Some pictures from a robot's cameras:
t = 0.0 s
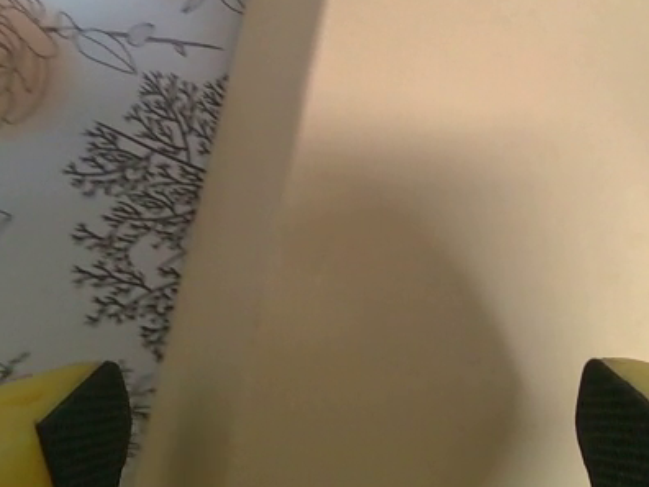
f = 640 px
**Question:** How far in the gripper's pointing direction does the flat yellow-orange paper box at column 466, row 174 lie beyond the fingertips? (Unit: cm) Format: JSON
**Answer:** {"result_cm": 2.3}

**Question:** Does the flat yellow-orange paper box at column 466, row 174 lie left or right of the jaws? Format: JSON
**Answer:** {"result": "right"}

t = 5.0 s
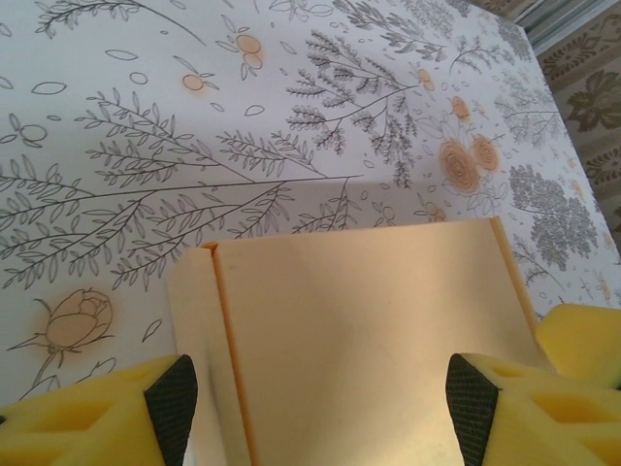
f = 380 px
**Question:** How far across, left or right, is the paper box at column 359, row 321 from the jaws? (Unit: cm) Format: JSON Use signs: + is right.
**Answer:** {"right_cm": 1.3}

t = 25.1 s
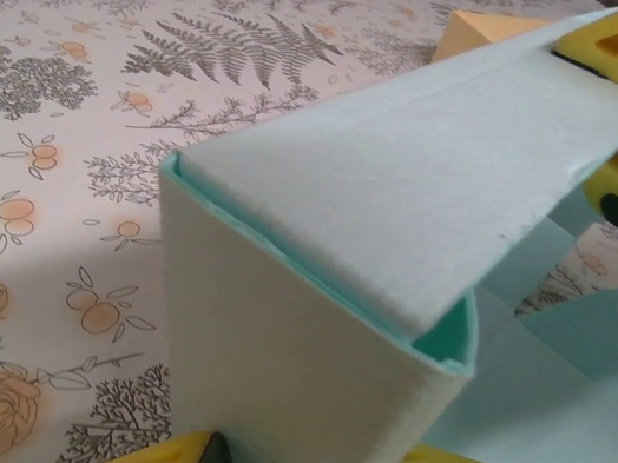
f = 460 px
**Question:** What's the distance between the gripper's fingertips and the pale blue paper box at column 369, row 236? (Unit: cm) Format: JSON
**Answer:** {"result_cm": 5.7}

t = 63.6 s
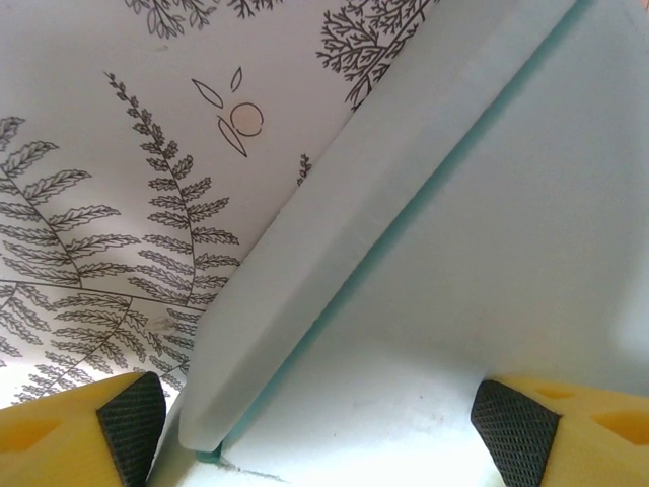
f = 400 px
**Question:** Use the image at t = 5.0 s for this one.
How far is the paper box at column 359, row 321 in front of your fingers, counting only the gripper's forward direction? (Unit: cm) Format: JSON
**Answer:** {"result_cm": 2.8}

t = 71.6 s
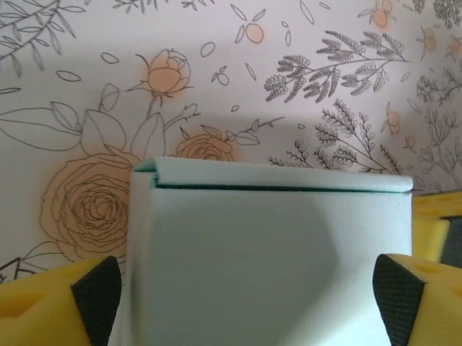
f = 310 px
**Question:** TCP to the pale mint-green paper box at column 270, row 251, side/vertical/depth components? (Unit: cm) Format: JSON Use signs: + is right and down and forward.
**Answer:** {"right_cm": 0.7, "down_cm": -0.8, "forward_cm": -0.1}

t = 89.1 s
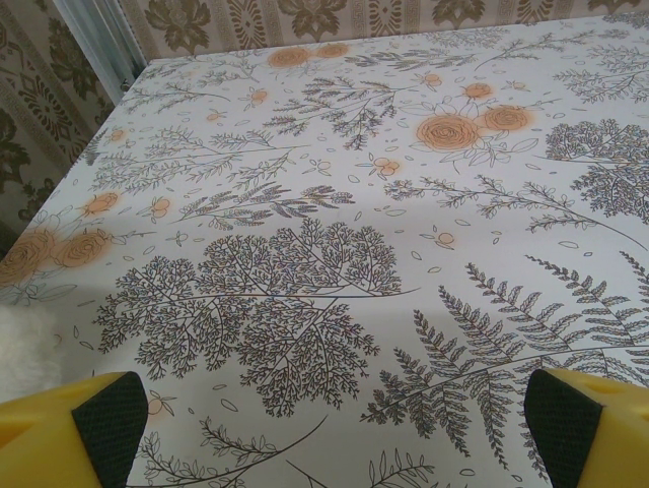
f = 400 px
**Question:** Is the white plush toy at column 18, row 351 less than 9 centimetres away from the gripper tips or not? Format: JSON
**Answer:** {"result": false}

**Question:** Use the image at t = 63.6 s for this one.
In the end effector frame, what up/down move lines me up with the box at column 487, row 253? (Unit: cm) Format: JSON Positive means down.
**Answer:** {"down_cm": -3.6}

